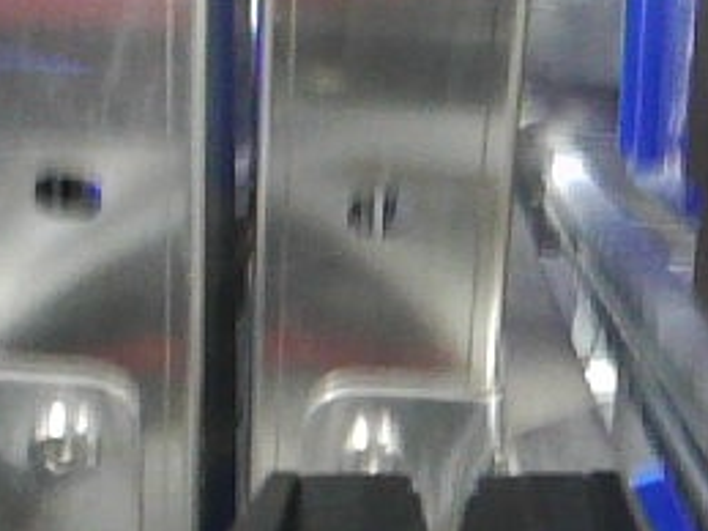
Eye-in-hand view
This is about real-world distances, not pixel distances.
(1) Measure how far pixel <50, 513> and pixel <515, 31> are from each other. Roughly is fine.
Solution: Approx. 126 mm
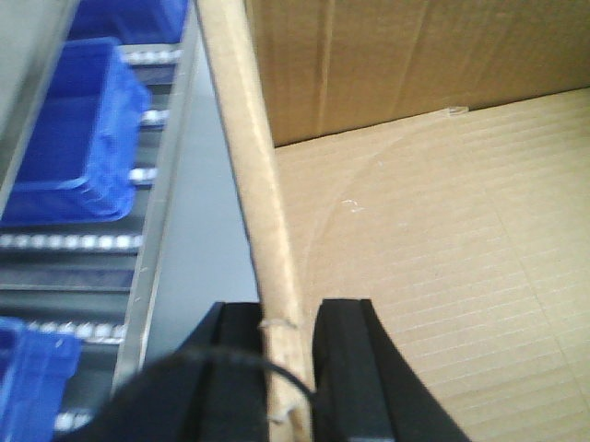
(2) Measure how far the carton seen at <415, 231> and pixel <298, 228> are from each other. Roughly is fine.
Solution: Approx. 77 mm
